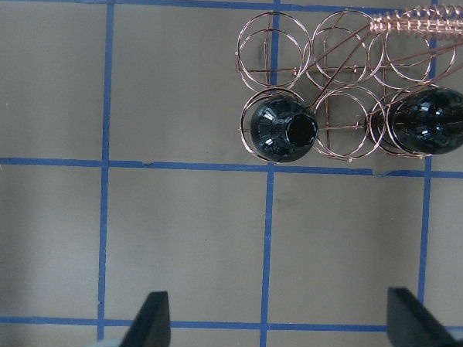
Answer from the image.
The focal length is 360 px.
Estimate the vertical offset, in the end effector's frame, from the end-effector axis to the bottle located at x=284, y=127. 77 mm up
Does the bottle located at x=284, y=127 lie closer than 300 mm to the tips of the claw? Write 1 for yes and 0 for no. 1
